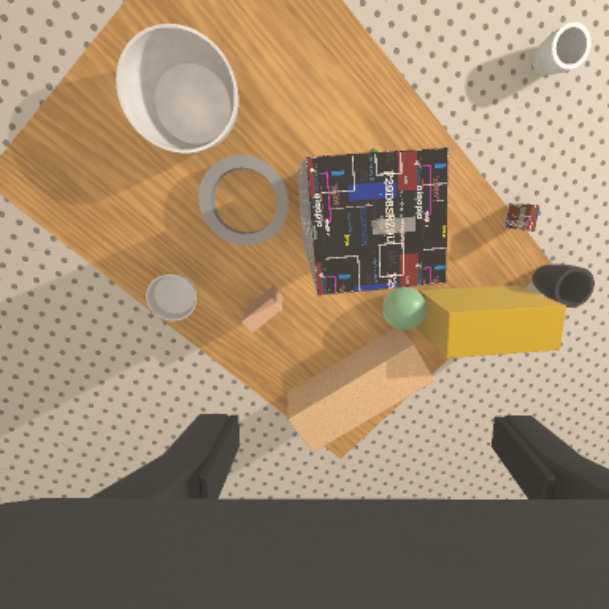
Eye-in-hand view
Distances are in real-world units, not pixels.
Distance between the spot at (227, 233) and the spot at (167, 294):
12 cm
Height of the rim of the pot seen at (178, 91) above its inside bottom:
6 cm
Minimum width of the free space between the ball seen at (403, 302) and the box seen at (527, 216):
15 cm
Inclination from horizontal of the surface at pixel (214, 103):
0 deg
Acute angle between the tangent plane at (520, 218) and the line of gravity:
1 deg
